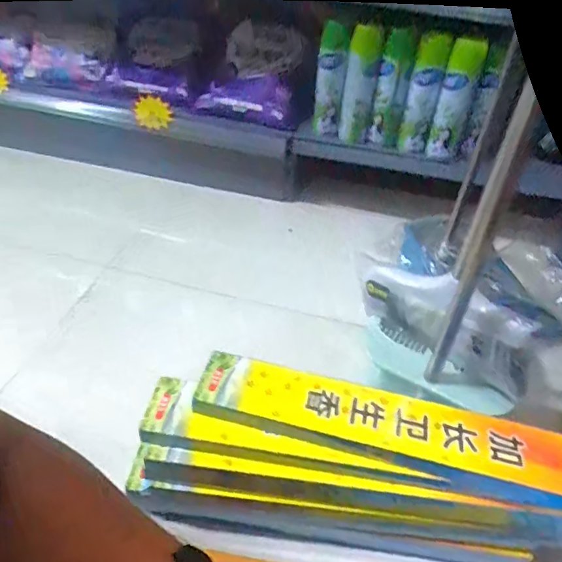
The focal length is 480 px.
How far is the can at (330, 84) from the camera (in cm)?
99.4
